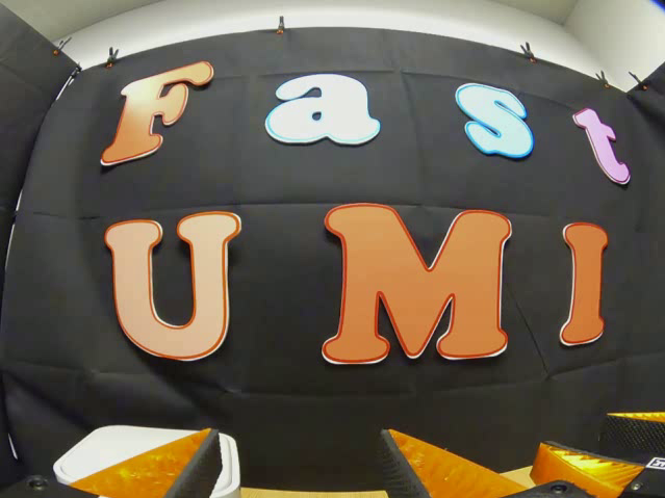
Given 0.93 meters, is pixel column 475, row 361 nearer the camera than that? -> Yes
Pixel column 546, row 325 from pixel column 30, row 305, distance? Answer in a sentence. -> The distance of pixel column 546, row 325 from pixel column 30, row 305 is about 1.190 meters.
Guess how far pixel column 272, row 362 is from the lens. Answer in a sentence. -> Pixel column 272, row 362 has a depth from the camera of 0.585 meters.
